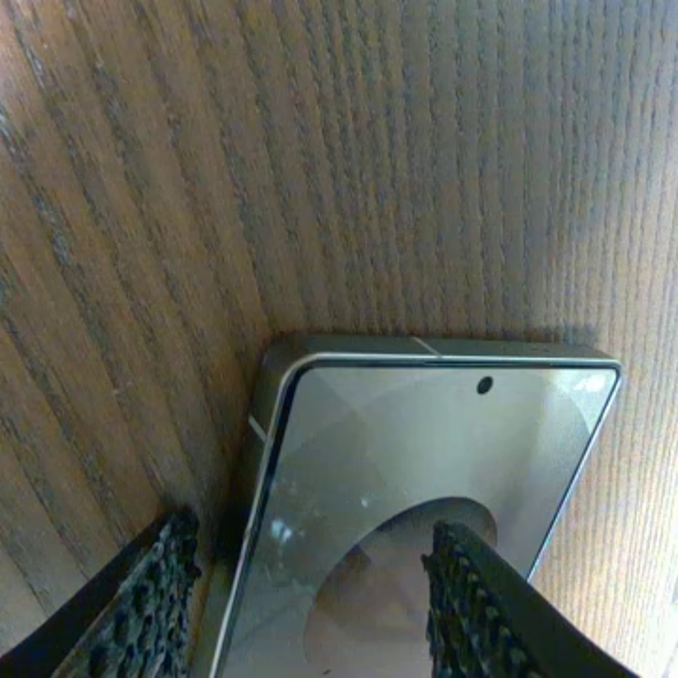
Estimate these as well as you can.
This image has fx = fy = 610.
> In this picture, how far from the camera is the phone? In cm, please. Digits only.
10.4
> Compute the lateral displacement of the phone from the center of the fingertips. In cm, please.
1.7 right
